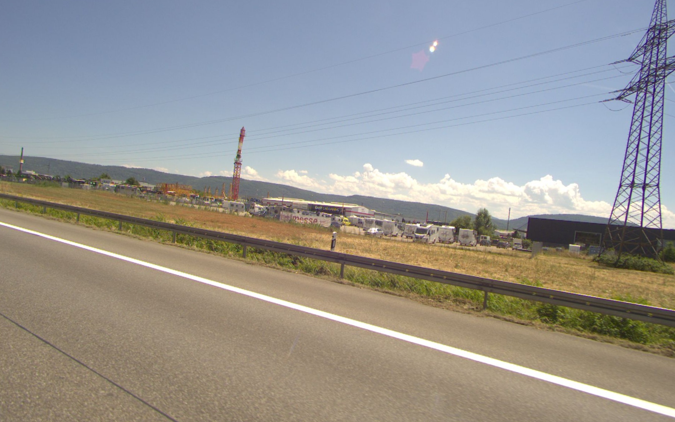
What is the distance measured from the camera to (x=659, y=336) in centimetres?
860

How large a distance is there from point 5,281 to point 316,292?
5.35 meters

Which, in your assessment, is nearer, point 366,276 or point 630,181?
point 366,276

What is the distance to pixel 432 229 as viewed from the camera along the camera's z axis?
55.4 metres

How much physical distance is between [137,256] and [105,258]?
115 centimetres

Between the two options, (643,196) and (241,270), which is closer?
(241,270)

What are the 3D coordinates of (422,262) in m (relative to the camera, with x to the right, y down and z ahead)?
(4.41, 2.58, 19.09)

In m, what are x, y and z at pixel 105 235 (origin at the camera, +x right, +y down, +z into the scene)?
(-9.38, 0.96, 15.08)

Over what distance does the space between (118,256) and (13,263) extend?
2.97 meters

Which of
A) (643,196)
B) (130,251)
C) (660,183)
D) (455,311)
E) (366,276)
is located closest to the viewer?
(455,311)

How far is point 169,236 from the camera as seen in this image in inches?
686

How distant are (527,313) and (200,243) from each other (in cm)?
1312

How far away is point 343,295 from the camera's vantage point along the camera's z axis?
832 centimetres

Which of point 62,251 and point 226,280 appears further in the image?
point 62,251

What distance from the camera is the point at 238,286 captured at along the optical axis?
25.8ft

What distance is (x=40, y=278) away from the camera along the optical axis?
624 centimetres

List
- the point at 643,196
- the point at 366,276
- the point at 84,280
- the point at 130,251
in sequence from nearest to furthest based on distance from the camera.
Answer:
the point at 84,280 < the point at 130,251 < the point at 366,276 < the point at 643,196

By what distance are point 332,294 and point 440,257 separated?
1616 cm

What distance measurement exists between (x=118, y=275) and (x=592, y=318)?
10.7 meters

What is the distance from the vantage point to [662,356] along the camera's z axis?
6.39 meters

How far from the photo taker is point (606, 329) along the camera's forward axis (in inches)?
353

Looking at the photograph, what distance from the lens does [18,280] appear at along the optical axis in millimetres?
5995

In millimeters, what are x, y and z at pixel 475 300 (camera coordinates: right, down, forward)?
(3414, 2119, 9029)
